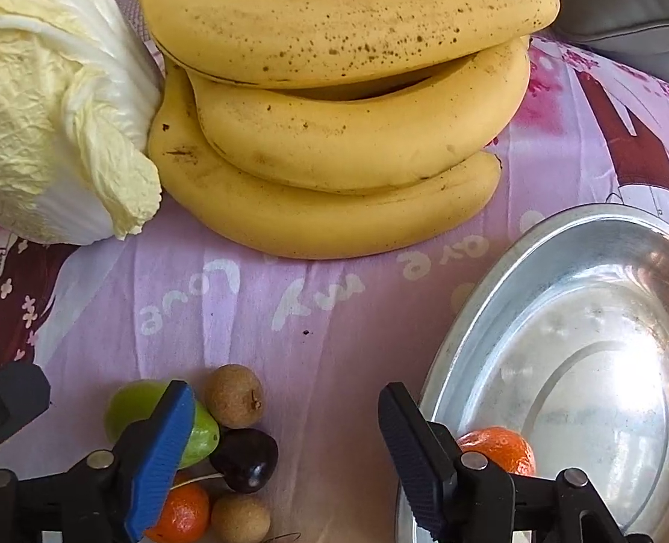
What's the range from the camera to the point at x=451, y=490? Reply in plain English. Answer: It's roughly 2.7 in from the lens.
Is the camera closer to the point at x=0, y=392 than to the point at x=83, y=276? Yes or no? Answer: Yes.
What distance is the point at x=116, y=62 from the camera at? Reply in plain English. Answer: Its depth is about 3.9 in.
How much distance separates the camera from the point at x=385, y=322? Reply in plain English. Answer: 6.5 in, roughly.
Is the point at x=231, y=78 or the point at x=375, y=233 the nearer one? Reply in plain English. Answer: Should be the point at x=231, y=78.
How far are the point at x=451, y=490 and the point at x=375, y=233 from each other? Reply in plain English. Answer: ~4.6 in
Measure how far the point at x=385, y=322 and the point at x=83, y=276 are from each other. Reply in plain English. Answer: 6.6 in
